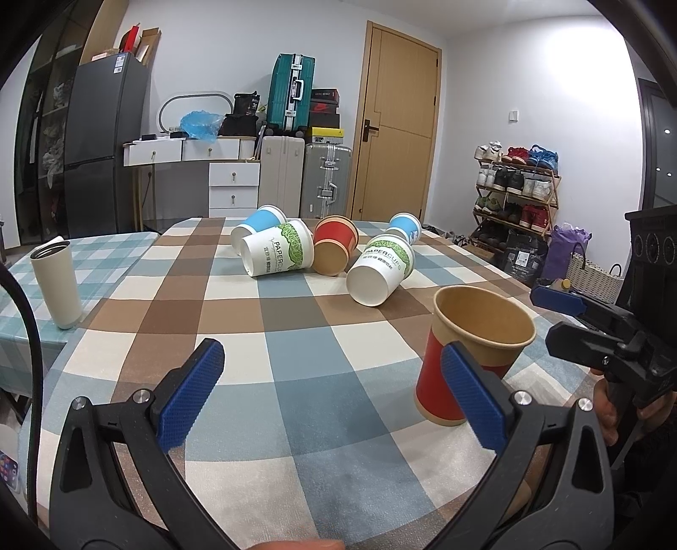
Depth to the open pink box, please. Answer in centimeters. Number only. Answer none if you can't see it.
none

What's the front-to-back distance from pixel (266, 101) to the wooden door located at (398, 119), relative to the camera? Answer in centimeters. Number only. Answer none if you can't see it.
68

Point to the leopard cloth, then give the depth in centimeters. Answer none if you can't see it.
none

